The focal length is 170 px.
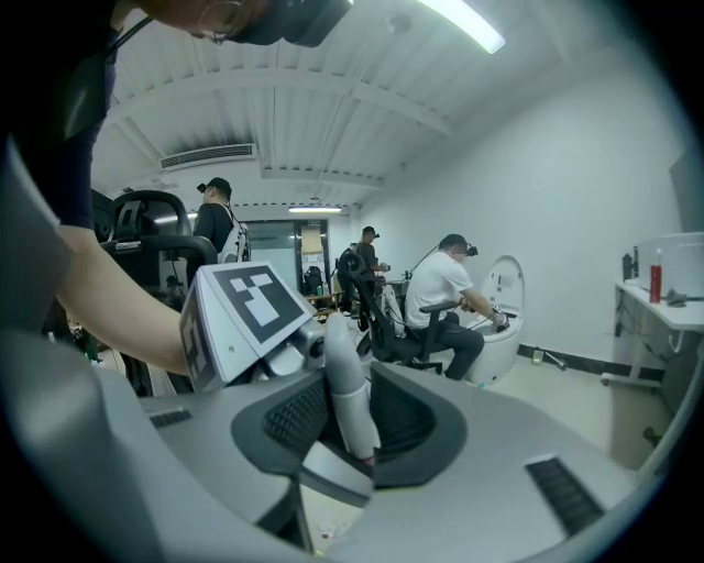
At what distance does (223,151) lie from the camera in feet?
4.895

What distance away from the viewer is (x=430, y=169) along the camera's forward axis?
207.7 centimetres

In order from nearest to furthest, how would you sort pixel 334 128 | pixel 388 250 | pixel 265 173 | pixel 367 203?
1. pixel 334 128
2. pixel 265 173
3. pixel 388 250
4. pixel 367 203

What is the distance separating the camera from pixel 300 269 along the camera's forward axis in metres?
4.387

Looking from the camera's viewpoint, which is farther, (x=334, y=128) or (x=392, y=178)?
(x=392, y=178)

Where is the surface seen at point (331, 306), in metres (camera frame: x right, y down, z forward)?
(-0.294, 0.409, 2.492)

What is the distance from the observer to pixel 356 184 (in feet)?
10.012

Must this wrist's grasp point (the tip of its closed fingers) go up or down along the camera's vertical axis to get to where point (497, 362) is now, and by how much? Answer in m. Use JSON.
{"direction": "down", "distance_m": 0.572}

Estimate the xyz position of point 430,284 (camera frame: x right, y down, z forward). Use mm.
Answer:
(548, 33, 1076)

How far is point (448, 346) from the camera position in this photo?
3.284 feet

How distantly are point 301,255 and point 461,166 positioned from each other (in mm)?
3935

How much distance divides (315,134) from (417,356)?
2866mm

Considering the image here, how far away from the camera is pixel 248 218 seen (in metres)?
3.777

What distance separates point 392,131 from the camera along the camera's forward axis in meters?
1.870

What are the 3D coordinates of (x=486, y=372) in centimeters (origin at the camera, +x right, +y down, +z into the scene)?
(103.0, 70.5, 95.3)

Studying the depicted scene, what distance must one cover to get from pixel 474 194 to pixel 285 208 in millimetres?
4164

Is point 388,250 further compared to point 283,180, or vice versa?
point 388,250

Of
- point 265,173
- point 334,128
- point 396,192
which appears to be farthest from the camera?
point 396,192

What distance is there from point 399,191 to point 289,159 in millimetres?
2018

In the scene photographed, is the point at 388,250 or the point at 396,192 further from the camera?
the point at 388,250

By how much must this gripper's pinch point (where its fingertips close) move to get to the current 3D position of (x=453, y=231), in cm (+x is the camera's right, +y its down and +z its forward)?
(134.0, -67.6, 180.4)

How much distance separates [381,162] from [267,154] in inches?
76.45

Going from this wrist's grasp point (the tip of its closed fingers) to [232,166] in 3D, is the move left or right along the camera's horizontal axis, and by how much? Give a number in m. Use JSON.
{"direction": "left", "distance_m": 1.671}

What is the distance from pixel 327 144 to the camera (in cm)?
210.0

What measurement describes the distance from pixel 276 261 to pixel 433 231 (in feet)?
12.451

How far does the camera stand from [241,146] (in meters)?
1.552

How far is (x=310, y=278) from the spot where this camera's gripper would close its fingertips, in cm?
259.0
